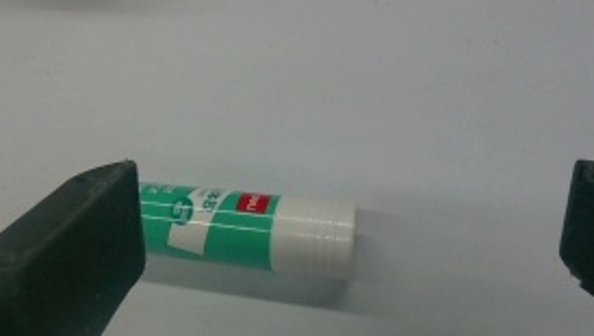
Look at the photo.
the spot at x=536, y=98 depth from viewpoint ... 0.195m
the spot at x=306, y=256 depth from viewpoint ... 0.149m
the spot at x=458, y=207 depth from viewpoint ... 0.173m
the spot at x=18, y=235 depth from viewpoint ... 0.066m
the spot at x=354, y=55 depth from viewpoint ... 0.220m
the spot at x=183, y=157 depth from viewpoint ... 0.199m
